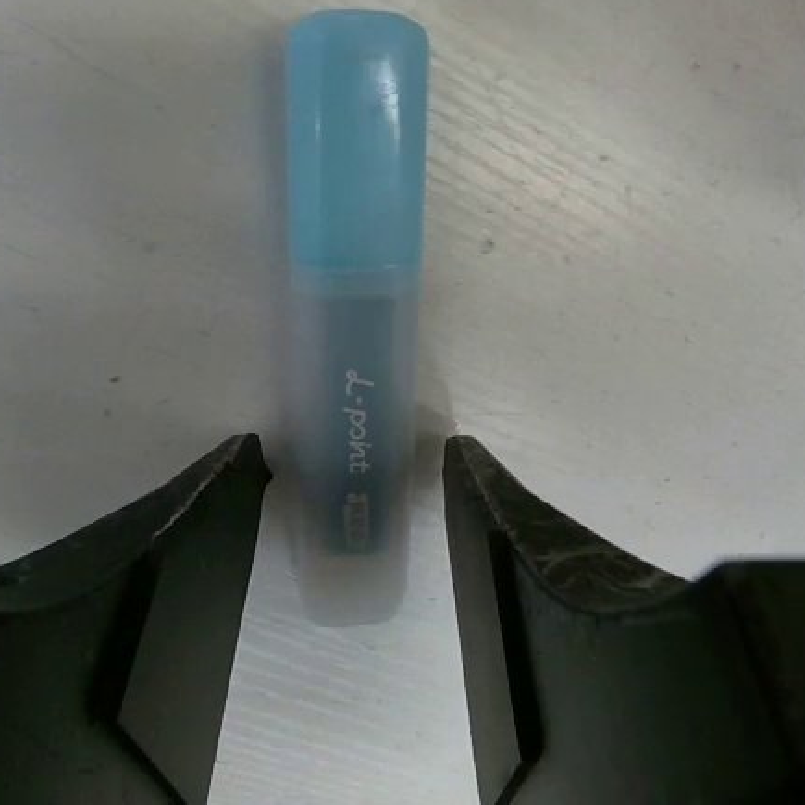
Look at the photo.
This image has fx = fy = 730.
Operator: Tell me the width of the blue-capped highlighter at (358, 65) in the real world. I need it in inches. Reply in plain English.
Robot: I'd put it at 0.9 inches.
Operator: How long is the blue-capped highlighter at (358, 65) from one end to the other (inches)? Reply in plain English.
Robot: Roughly 4.8 inches.
